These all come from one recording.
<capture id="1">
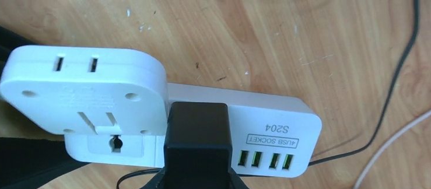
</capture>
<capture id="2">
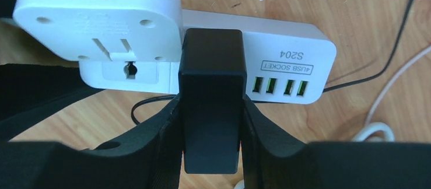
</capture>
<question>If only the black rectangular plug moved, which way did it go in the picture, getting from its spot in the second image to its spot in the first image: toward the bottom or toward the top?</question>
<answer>toward the bottom</answer>
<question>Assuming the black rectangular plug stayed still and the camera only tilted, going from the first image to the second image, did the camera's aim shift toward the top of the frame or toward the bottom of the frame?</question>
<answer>toward the bottom of the frame</answer>
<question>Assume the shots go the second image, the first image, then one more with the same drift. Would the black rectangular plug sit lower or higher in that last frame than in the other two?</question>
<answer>lower</answer>
